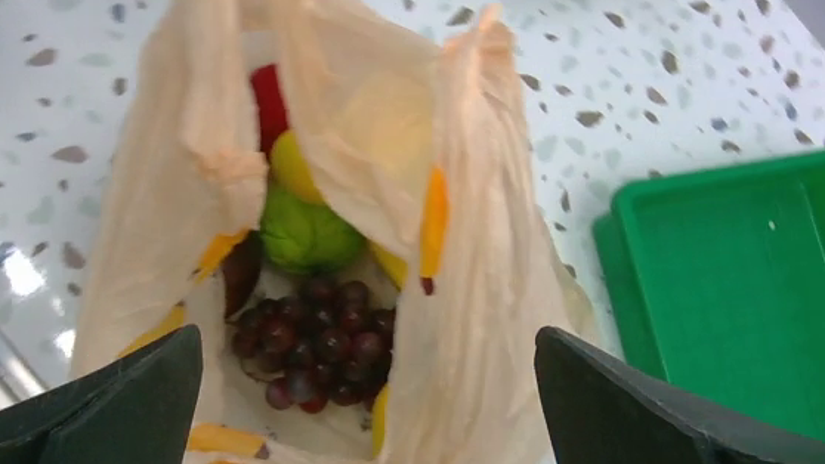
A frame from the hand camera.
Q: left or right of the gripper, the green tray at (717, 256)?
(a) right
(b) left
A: a
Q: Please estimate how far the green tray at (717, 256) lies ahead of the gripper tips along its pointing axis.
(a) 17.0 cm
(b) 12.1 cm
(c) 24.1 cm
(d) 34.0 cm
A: c
